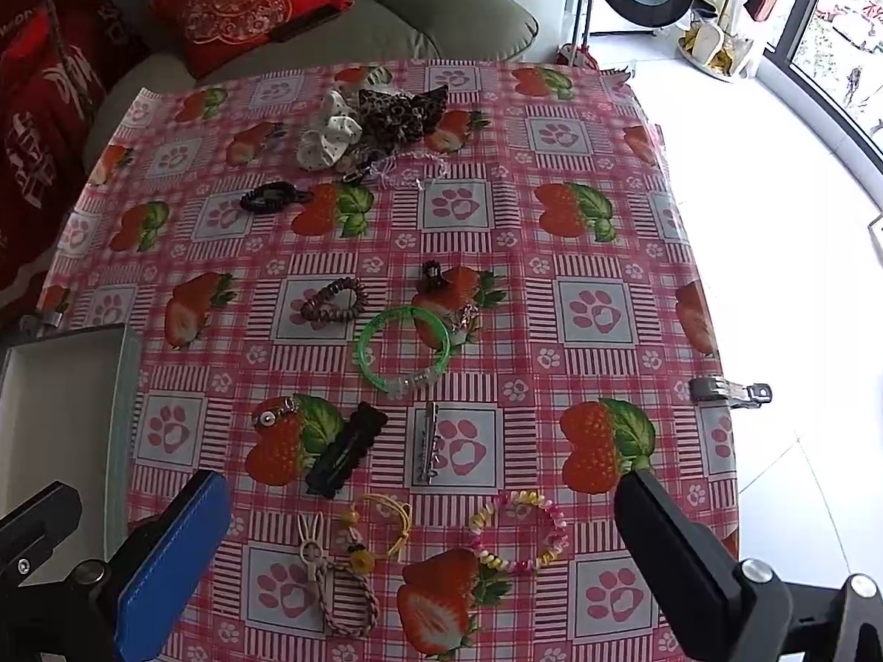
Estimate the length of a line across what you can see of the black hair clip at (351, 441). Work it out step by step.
Actual size ≈ 8.3 cm
Edges: (314, 494), (375, 408)
Size in the image = √((375 - 314)² + (494 - 408)²) = 105 px
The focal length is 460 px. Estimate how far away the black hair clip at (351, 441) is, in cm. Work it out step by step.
Depth = focal length × actual size / size in the image = 460 × 8.3 / 105 = 36.4 cm
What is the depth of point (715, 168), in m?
1.260
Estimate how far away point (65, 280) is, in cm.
45.8
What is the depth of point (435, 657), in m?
0.280
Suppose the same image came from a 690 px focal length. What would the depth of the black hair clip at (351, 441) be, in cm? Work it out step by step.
Depth = focal length × actual size / size in the image = 690 × 8.3 / 105 = 54.5 cm
